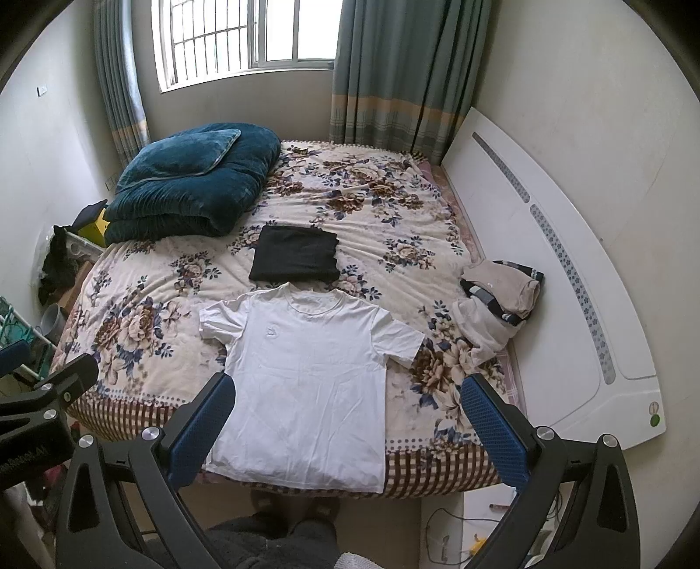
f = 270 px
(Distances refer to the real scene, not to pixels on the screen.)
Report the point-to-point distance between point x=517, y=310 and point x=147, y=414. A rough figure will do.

The segment joining point x=517, y=310 and point x=147, y=414 has a length of 1164 millimetres.

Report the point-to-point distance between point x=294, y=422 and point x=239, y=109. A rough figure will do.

The segment joining point x=294, y=422 and point x=239, y=109 has a length of 1862 millimetres.

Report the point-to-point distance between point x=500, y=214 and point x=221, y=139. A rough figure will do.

The segment joining point x=500, y=214 and point x=221, y=139 has a length of 1284 millimetres.

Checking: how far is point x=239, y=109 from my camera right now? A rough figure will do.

The camera is separated from point x=239, y=109 by 1376 millimetres.

